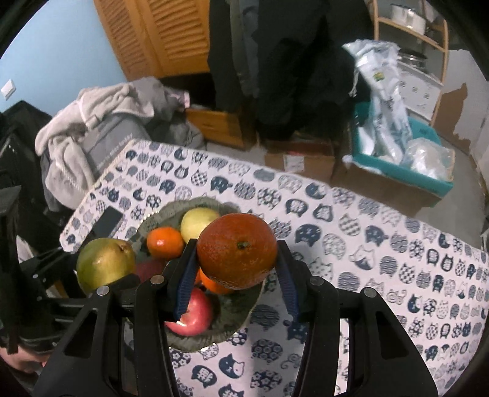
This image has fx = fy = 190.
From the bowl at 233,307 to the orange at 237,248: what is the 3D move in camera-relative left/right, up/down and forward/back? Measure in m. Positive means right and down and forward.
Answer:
[0.005, -0.131, -0.144]
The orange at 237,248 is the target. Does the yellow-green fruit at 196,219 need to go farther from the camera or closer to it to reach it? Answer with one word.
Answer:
closer
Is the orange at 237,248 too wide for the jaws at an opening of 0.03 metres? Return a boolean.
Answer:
true
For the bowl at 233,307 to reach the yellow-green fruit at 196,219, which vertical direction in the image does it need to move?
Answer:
up
